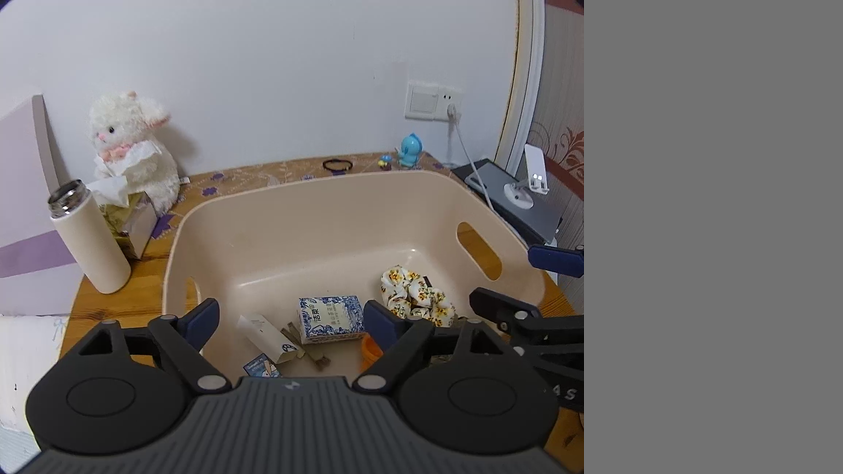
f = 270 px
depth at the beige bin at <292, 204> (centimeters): 27.6
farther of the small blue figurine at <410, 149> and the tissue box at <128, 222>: small blue figurine
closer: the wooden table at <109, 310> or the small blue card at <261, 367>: small blue card
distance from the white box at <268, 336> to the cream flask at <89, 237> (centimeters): 23.6
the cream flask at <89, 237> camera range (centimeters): 25.6
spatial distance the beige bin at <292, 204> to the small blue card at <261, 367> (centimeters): 16.0
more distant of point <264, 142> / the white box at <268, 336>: point <264, 142>
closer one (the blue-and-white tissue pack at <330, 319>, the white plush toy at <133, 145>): blue-and-white tissue pack
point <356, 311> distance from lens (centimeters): 25.9
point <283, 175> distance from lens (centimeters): 52.1
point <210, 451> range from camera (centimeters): 3.7
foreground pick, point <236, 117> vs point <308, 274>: point <308, 274>
